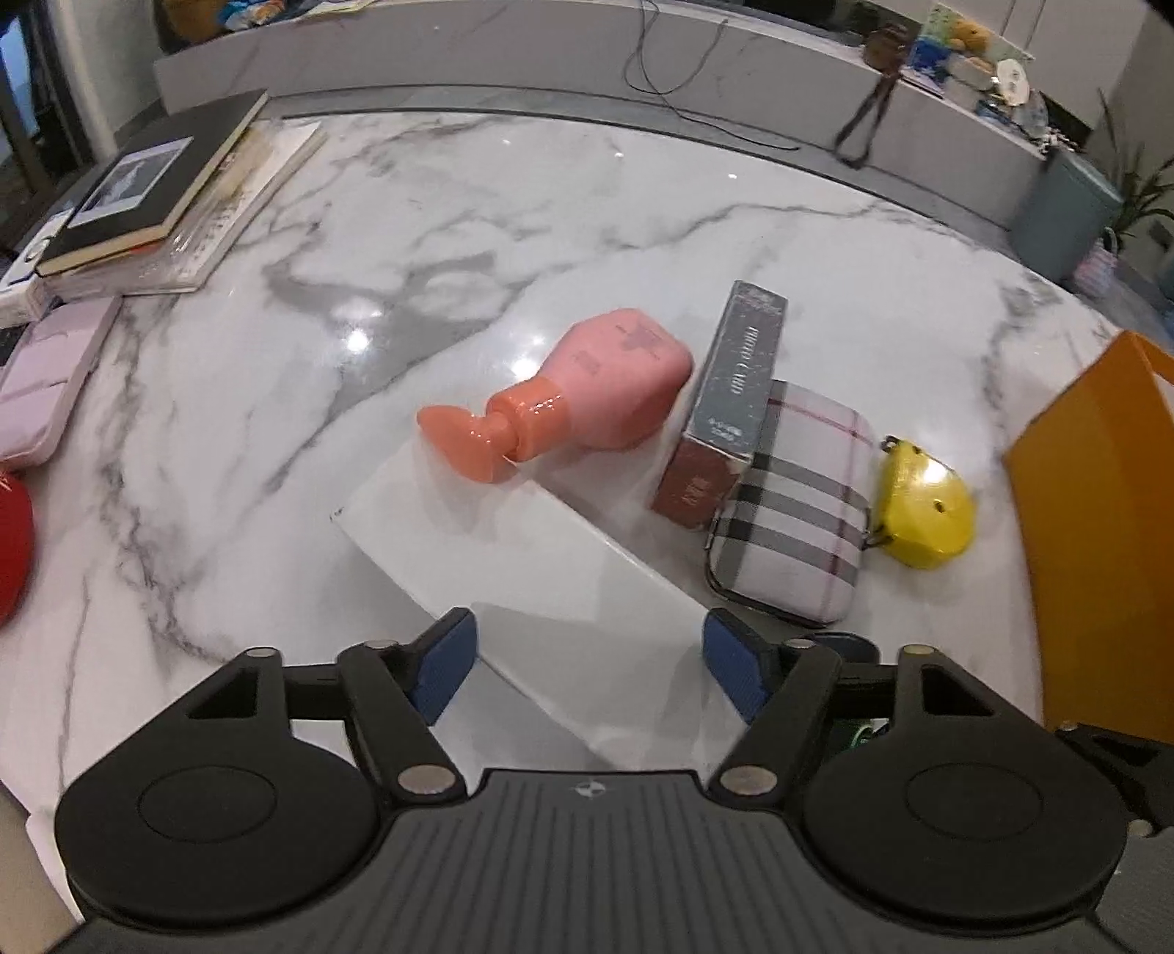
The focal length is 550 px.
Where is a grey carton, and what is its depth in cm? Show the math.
Location: (734, 390)
Edges: (692, 395), (762, 422)
Size in the image = √((762 − 692)² + (422 − 395)²) = 75 px
Actual size ≈ 2.5 cm
Distance = focal length × actual size ÷ size in the image = 550 × 2.5 ÷ 75 = 18.3 cm
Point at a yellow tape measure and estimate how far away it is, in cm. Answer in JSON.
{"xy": [921, 514], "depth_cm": 21.0}
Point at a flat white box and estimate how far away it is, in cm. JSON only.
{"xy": [514, 558], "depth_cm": 17.6}
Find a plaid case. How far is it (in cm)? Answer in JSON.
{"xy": [800, 507], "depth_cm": 20.4}
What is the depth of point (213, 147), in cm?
27.7
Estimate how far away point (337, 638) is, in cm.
18.8
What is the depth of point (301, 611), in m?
0.191
